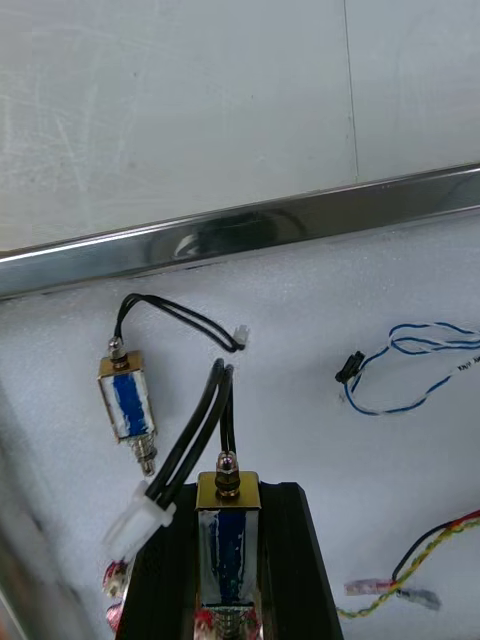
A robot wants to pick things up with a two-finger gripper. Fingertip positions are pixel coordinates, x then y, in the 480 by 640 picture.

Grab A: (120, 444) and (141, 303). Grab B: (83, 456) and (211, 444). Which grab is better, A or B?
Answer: B

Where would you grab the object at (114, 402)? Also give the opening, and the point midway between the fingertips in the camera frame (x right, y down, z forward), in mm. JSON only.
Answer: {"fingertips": [[87, 410], [185, 397]], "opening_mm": 39, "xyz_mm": [-37, 37, 153]}

